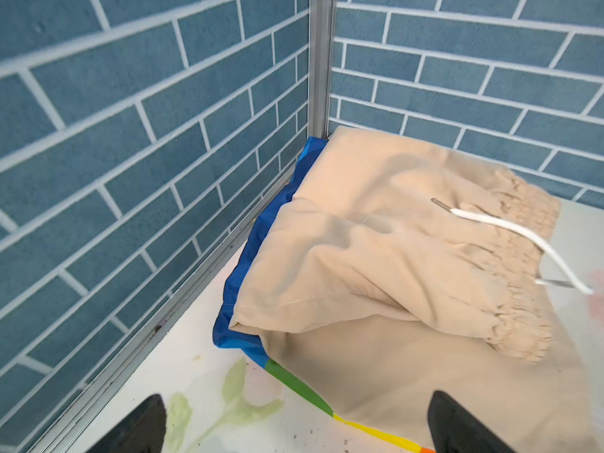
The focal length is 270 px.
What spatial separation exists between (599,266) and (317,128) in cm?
45.0

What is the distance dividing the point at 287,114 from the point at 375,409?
0.42 metres

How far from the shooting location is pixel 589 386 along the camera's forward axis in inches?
9.55

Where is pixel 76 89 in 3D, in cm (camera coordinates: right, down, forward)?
(-16.1, -9.1, 19.3)

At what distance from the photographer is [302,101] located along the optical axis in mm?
498

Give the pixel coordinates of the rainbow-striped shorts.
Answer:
[233, 336]

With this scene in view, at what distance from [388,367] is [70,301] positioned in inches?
11.36

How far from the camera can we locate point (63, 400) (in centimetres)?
25.8

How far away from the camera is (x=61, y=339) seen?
0.783 ft

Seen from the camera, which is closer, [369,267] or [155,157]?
[369,267]

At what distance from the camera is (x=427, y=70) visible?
0.41m

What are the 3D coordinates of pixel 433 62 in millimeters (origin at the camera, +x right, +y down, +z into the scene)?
(184, -213, 396)

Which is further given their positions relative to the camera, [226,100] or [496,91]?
[496,91]

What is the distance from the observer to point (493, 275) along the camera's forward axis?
0.691ft

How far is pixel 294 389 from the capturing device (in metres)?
0.23

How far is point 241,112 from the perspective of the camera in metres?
0.37

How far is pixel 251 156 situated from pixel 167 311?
0.788 feet

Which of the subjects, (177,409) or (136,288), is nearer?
(177,409)
